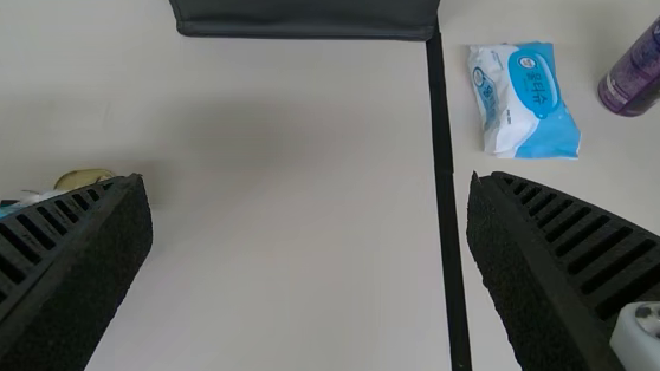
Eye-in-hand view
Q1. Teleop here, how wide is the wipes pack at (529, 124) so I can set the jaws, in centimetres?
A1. Around 7.8 centimetres across.

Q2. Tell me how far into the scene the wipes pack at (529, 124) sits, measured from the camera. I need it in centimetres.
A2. The wipes pack at (529, 124) sits about 43.7 centimetres away.

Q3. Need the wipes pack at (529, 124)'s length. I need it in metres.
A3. 0.119 metres.

